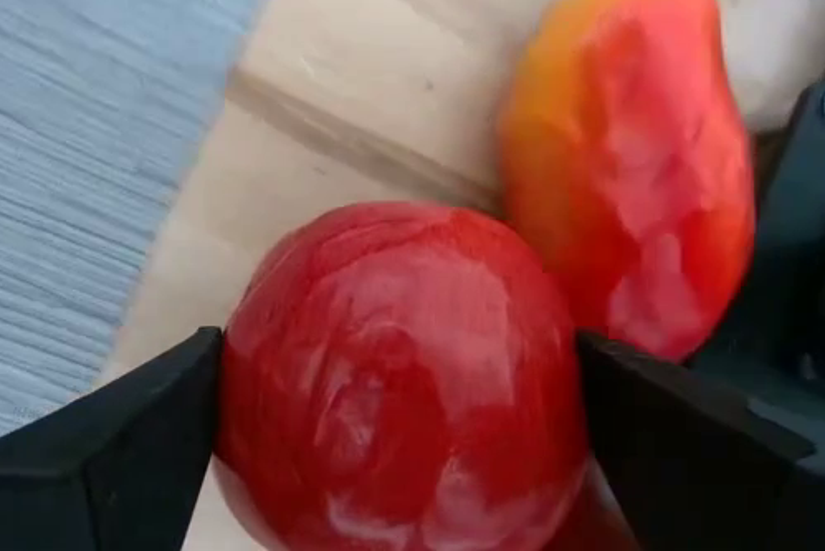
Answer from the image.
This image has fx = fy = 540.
If you scanned the image starting at its left edge, which would you reach last, the red apple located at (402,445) or the orange-yellow pepper located at (624,134)?
(A) the red apple
(B) the orange-yellow pepper
Answer:
B
To check whether a tray fits between them, you run a ruler from the orange-yellow pepper located at (624,134) toward the red apple. Which way in the picture does it point, right or left?
(A) right
(B) left
Answer:
B
A caption banner slides in from one edge of the photo. From which edge, bottom or top, must it come to cover the red apple before the orange-yellow pepper located at (624,134)?
(A) top
(B) bottom
Answer:
B
Would a line sliding down from the top of the photo reach the red apple before the orange-yellow pepper located at (624,134)?
(A) yes
(B) no
Answer:
B
